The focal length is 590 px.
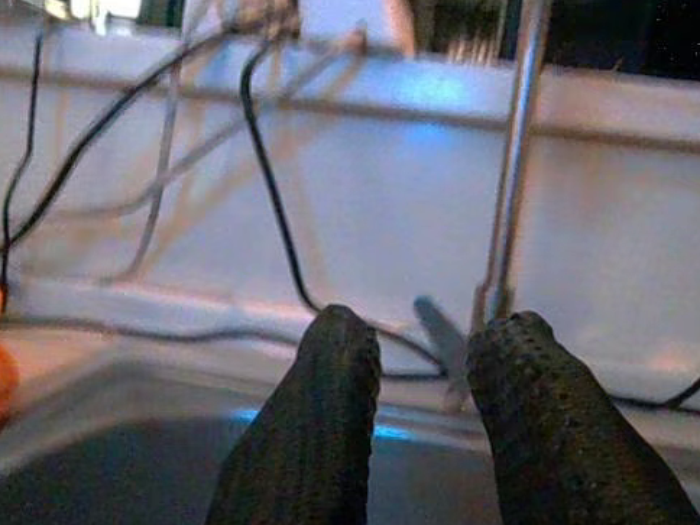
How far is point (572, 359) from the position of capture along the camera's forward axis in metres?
0.083

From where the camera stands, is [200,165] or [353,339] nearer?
[353,339]

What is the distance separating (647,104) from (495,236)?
0.427 feet

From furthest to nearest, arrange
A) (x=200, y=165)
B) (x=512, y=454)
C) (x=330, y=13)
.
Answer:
(x=200, y=165) > (x=330, y=13) > (x=512, y=454)

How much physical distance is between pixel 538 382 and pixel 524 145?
0.307m

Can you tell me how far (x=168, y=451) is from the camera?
0.364 m

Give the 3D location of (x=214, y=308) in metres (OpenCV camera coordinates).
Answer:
(-0.107, 0.037, 0.473)

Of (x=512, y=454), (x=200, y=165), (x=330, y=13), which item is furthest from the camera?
(x=200, y=165)

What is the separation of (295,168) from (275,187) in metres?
0.070

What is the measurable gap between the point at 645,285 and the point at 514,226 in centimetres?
12.3

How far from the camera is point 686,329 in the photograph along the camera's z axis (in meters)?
0.408

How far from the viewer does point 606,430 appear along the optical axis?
0.218 ft

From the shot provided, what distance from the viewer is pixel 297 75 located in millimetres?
408

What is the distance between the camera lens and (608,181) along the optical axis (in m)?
0.403

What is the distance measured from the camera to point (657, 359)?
0.417 metres

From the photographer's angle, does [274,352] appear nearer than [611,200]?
No

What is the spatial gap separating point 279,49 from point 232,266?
0.167 m

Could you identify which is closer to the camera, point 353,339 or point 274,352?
point 353,339

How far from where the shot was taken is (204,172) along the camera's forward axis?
449 millimetres

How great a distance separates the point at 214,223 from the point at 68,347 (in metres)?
0.139

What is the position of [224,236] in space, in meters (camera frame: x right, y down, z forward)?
(-0.096, -0.020, 0.461)

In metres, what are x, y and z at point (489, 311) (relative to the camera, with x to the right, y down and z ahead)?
(0.093, 0.033, 0.379)

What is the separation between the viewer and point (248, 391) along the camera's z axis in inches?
15.80
